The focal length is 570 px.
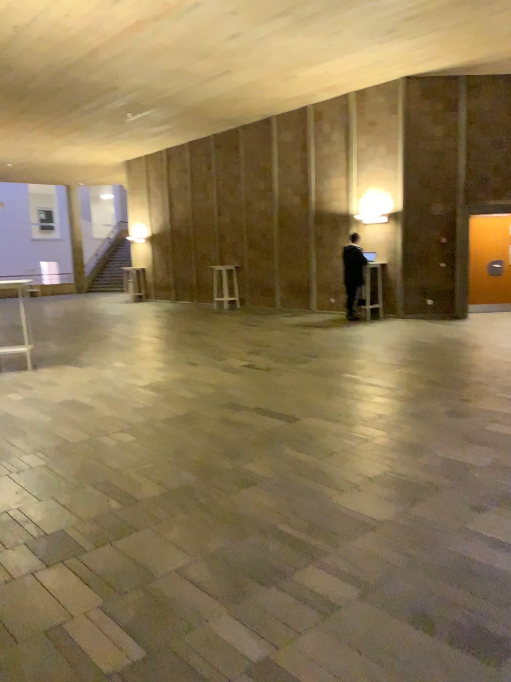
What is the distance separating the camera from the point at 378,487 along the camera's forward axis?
345cm

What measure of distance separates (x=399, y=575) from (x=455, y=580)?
24 centimetres

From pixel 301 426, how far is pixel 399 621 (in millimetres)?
2581

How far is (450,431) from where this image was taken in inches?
175

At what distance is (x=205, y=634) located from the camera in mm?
2141

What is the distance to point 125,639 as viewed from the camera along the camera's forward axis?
2.12 m

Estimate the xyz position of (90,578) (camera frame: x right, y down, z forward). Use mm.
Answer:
(-742, 1106, 2566)

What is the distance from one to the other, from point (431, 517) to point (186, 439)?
6.78 ft

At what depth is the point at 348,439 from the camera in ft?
14.3

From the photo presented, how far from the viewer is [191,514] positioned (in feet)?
10.4

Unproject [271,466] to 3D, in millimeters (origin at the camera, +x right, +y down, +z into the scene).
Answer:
(115, 897, 3832)

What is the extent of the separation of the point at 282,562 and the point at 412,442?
1.94m

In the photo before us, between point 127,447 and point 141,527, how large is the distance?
1353mm

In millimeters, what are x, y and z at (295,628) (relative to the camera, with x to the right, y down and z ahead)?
(155, 1115, 2143)

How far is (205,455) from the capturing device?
4094mm

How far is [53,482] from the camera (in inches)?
145

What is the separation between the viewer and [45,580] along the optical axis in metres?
2.56
